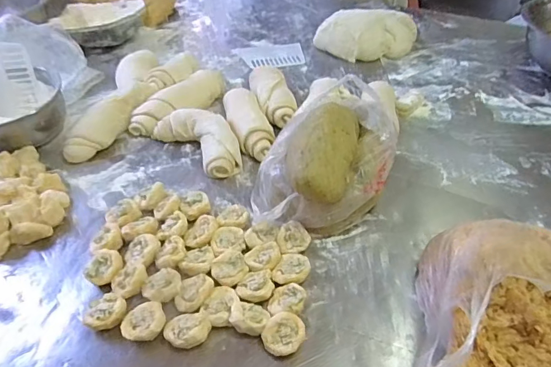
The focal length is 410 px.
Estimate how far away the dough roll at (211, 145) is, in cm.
74.2
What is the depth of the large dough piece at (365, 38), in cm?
106.6
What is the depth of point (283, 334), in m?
0.495
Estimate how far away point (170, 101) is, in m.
0.789
